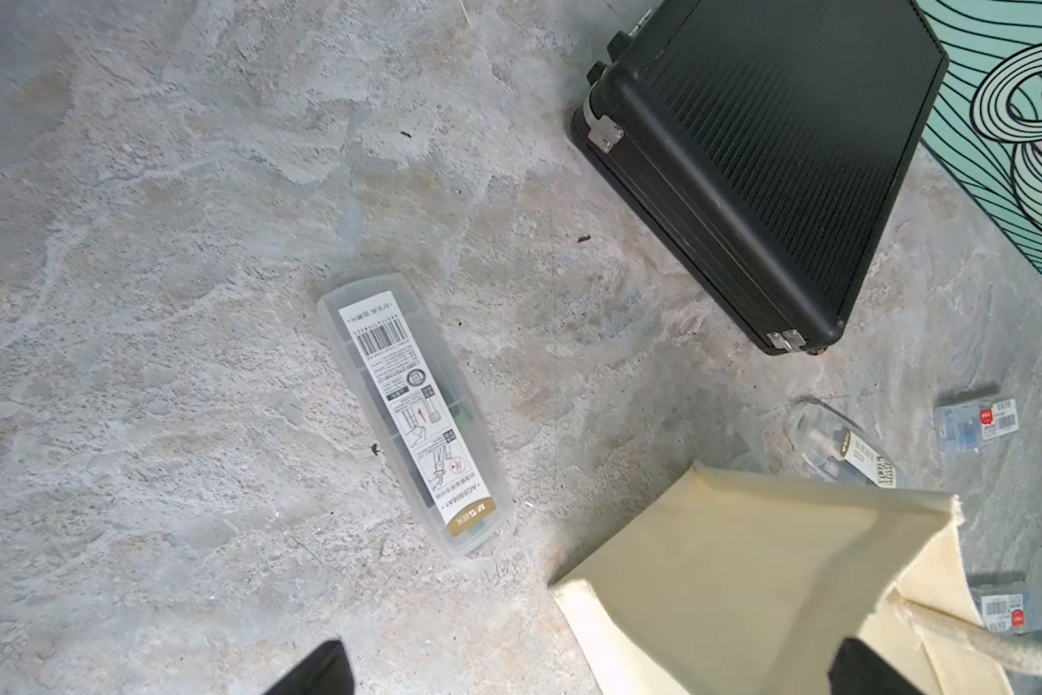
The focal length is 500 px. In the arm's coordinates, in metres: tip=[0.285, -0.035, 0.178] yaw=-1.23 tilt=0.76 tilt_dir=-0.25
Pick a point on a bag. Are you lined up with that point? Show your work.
Bag: pixel (735, 598)
Going straight down, the gripper lands at: (431, 533)
Gap right in the picture ≈ 0.111 m
Gap up in the picture ≈ -0.022 m
Picture right, in the arm's axes = (cos(yaw), sin(yaw)) = (cos(-1.23), sin(-1.23)) = (0.334, -0.942)
Picture up, in the arm's axes = (-sin(yaw), cos(yaw)) = (0.942, 0.334)
Move = gap right × picture right + gap up × picture up = 0.111 × (0.334, -0.942) + (-0.022) × (0.942, 0.334) = (0.016, -0.112) m
New position = tip + move = (0.285, -0.035) + (0.016, -0.112) = (0.301, -0.147) m
Distance to move = √(0.016² + (-0.112)²) = 0.113 m
Lined up (within 0.02 m)? 0.113 ≥ 0.02, so no
